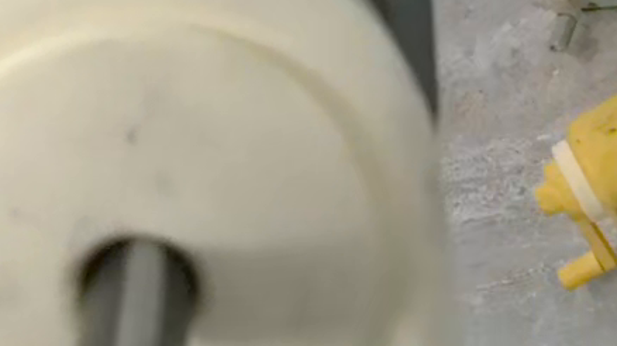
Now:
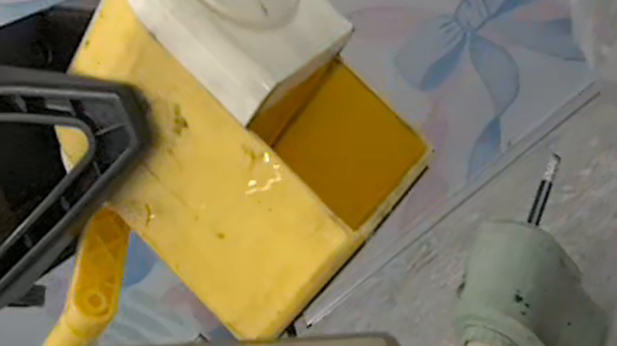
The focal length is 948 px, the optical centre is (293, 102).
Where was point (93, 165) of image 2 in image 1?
moved
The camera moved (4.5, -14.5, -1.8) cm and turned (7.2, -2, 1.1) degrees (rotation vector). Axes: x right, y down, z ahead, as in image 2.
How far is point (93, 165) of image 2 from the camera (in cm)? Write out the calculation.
In image 1: it moved, so can't triangulate
Estimated depth ≈ 22.1 cm
